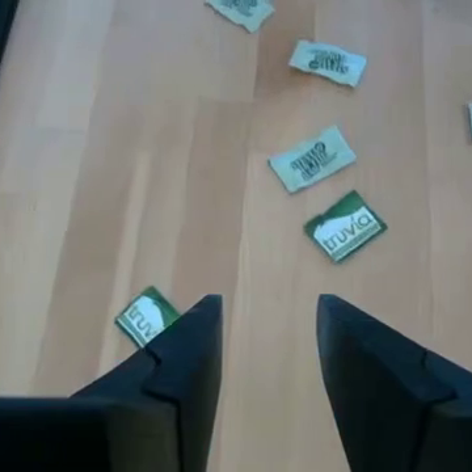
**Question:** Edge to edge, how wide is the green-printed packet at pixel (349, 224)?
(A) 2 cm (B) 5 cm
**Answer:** B

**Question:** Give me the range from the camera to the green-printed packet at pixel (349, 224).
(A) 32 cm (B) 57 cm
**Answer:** A

